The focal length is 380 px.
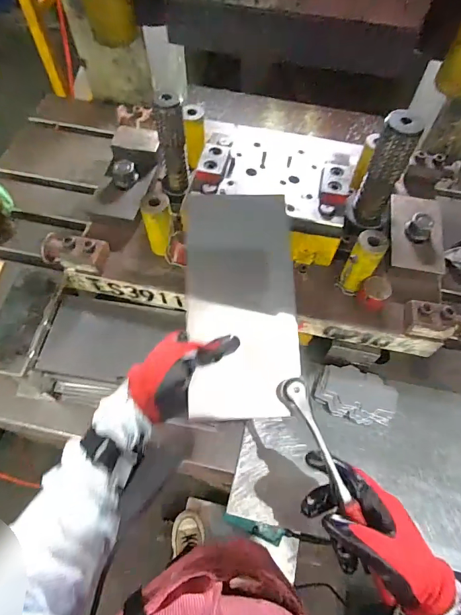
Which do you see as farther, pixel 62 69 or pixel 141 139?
pixel 62 69

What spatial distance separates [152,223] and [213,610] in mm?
488

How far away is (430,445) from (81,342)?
22.15 inches

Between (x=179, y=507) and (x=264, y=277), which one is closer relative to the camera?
(x=264, y=277)

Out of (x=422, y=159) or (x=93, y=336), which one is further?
(x=422, y=159)

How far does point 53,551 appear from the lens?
0.987 feet

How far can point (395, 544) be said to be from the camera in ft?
1.057

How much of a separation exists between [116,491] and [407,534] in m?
0.266

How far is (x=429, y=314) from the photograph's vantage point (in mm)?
507

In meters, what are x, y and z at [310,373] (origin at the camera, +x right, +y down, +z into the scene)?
(0.140, 0.115, 0.650)

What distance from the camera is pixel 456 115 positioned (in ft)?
2.815

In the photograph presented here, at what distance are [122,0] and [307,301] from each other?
40.6 centimetres

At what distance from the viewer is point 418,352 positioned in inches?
22.14

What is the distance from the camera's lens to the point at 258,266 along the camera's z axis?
43.1 centimetres

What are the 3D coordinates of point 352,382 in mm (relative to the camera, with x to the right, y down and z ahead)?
(200, 123, 607)

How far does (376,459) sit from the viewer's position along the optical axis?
0.579 metres

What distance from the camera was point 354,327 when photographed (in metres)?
0.555

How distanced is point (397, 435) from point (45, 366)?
1.775 feet

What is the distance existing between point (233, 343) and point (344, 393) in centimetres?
28.5

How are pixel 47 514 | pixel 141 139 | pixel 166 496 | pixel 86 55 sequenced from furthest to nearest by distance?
pixel 166 496, pixel 86 55, pixel 141 139, pixel 47 514

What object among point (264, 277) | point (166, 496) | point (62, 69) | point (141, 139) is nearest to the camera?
point (264, 277)

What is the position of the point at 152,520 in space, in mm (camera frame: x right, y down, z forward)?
(-251, 690, 1206)

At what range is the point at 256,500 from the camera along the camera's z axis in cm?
54.2
